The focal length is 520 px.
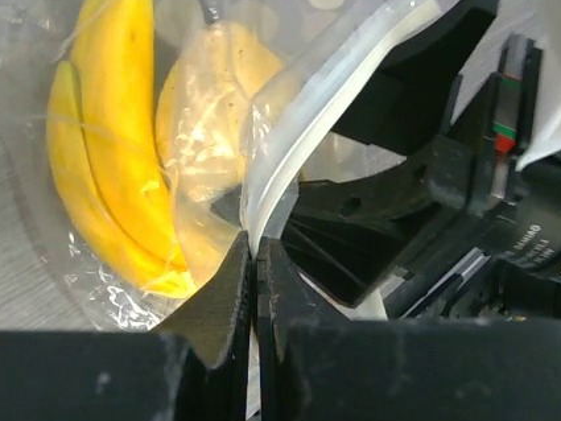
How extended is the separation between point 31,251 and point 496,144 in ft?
0.764

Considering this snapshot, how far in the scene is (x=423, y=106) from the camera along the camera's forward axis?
240 mm

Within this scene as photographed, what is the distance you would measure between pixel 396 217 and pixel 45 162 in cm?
19.3

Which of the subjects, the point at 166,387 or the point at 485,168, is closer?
the point at 166,387

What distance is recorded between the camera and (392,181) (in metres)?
0.175

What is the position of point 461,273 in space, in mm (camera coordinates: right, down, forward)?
(175, 61, 509)

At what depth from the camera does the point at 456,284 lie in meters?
0.499

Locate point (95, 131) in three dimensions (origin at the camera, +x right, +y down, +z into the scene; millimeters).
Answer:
(-84, -36, 233)

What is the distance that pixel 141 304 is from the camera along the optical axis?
0.308 metres

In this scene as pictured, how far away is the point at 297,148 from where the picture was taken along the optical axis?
0.532 feet

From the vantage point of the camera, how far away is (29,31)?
258 millimetres

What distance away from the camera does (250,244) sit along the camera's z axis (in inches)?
5.38

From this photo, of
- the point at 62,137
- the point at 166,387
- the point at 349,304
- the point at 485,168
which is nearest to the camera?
the point at 166,387

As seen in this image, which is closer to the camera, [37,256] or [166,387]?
[166,387]

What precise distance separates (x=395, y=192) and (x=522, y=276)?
398 millimetres

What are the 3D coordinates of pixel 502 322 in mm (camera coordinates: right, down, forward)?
(15, 8, 36)

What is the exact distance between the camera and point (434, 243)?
0.566 feet

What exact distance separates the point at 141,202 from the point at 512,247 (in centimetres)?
15.7

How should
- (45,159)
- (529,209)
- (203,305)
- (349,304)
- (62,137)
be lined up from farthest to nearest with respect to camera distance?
(45,159) > (62,137) > (349,304) > (529,209) > (203,305)

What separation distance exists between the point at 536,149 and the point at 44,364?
0.167 meters

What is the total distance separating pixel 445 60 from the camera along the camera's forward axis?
0.706 ft

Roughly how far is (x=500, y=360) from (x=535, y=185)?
173 mm

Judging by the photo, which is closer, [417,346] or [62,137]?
[417,346]
